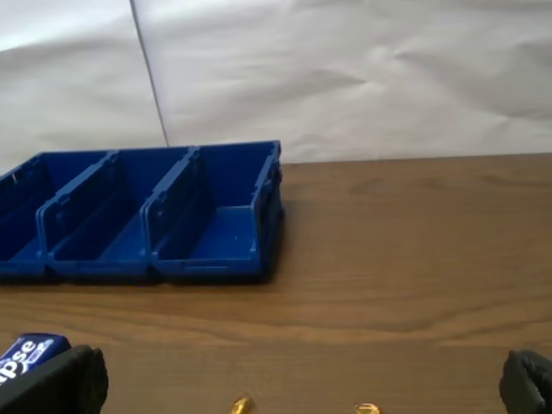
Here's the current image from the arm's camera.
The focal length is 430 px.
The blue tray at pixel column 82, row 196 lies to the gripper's left.
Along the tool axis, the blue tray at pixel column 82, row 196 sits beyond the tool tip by 30.8 centimeters.
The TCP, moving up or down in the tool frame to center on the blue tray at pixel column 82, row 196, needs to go 10.7 centimeters down.
